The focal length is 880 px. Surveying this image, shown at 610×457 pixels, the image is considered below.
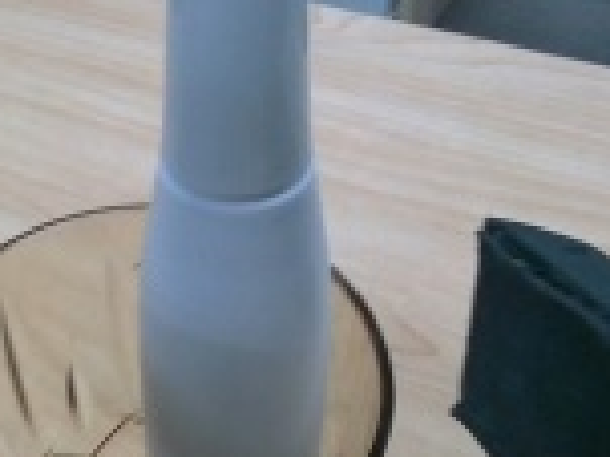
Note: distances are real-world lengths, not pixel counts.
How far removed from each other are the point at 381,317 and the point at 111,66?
18.5cm

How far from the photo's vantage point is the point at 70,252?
0.530ft

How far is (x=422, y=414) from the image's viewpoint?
0.256 meters

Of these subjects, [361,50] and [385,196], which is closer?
[385,196]

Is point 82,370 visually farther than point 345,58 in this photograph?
No

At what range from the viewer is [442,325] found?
28.2 centimetres

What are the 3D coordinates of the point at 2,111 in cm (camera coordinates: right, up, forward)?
(-13.1, 5.1, 36.4)

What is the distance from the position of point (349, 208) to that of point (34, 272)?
0.177 metres

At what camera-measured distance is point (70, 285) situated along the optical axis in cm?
16.6

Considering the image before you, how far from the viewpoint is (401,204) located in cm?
32.5

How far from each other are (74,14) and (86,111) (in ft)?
0.290

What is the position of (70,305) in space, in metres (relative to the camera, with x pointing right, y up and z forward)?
(-0.046, -0.015, 0.169)

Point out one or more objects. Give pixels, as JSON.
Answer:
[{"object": "handle", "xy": [228, 208]}]

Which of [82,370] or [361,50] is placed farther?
[361,50]

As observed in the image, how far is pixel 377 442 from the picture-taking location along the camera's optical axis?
12.0 centimetres

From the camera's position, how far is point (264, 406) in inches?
4.51

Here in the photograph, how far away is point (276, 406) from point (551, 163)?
254 mm

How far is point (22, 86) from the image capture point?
1.242 ft
